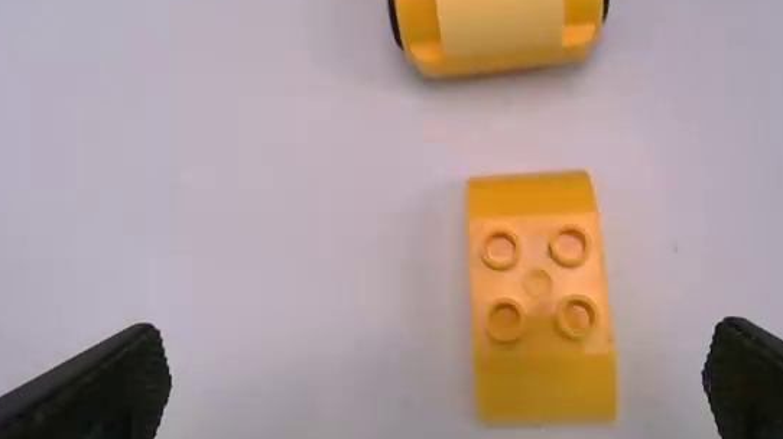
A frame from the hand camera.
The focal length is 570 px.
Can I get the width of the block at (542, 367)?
about 30 mm
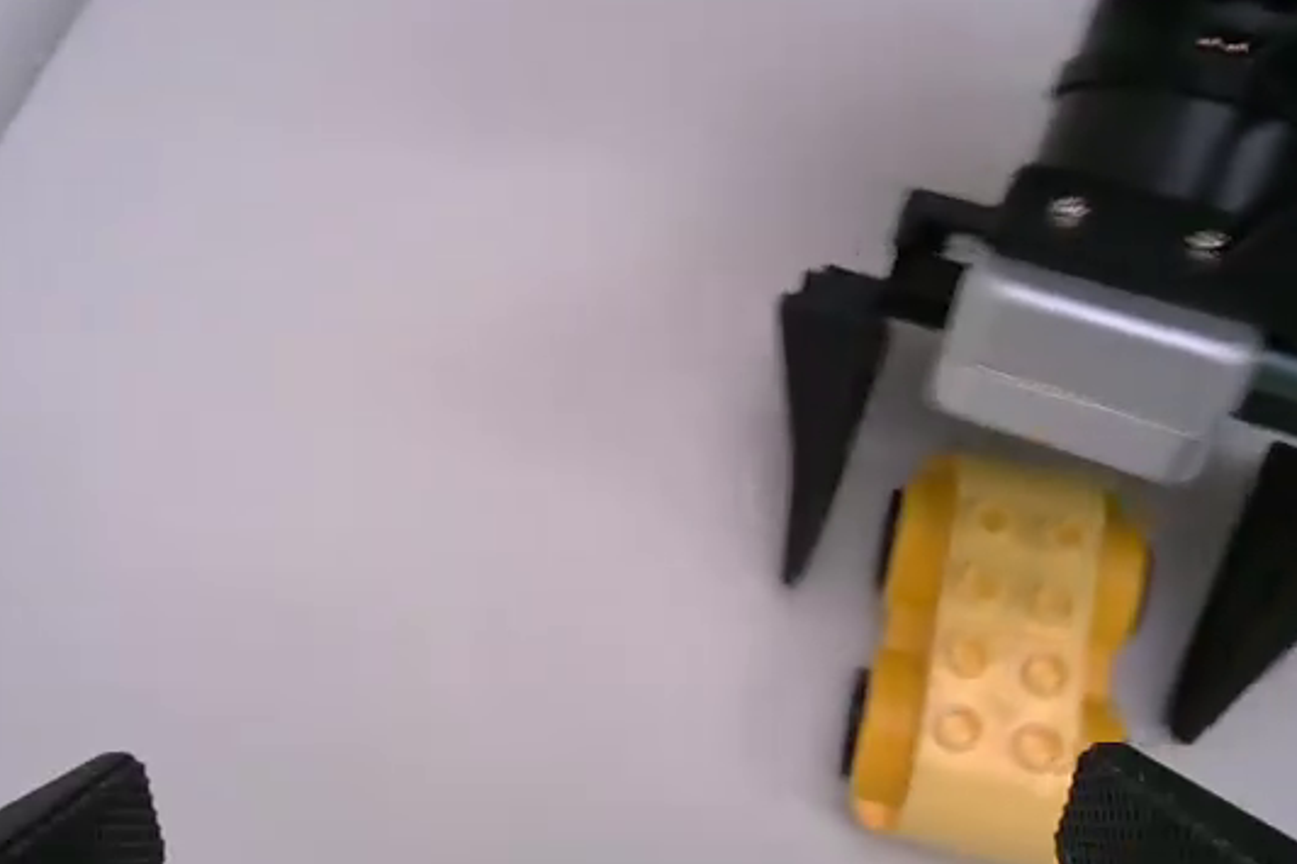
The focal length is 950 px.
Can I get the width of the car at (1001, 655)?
about 53 mm
